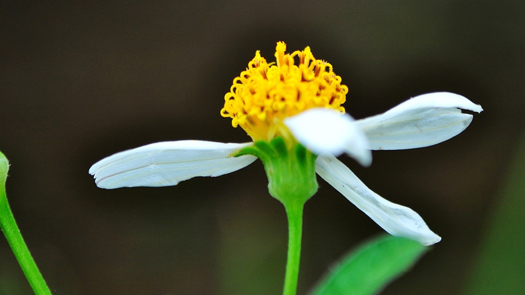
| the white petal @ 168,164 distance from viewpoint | 6 cm. |
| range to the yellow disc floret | 6 cm. |
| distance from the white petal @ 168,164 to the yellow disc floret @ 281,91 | 1 cm. |
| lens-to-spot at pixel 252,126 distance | 6 cm. |
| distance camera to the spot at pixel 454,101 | 6 cm. |
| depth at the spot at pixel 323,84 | 6 cm. |
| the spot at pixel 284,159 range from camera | 6 cm. |
